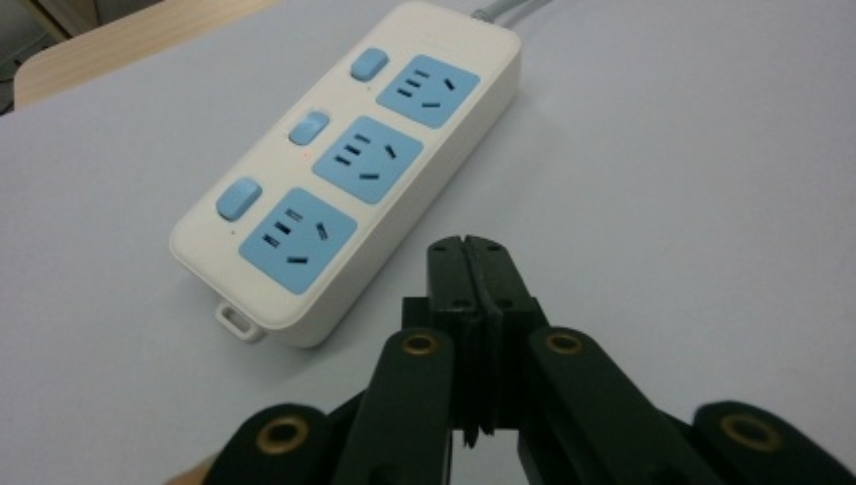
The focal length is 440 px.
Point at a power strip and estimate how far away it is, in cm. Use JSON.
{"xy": [293, 231], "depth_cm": 16.3}
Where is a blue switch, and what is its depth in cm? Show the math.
Pixel: (237, 201)
Endpoints: (221, 215), (254, 182)
Apparent size = sqrt((254 - 221)^2 + (215 - 182)^2) = 47 px
True size: about 1.8 cm
Distance = focal length * true size / apparent size = 440 * 1.8 / 47 = 16.9 cm
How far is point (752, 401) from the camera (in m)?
0.146
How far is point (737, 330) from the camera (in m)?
0.157
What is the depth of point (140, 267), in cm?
19.9
